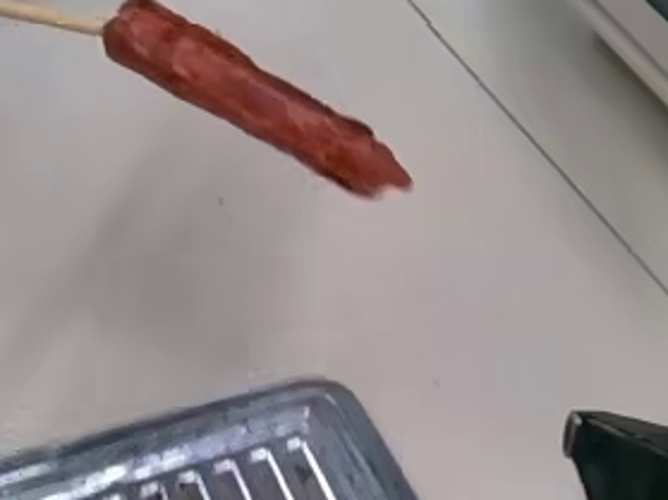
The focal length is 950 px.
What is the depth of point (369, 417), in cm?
31.8
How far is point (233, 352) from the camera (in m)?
0.333
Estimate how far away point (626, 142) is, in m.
0.413
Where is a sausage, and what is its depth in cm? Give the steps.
Pixel: (149, 39)
Opposite edges: (113, 20), (409, 182)
Apparent span = √((409 - 113)² + (182 - 20)²) = 337 px
Real span ≈ 8.8 cm
Distance from the camera = focal length · real span / apparent span = 950 · 8.8 / 337 = 24.8 cm
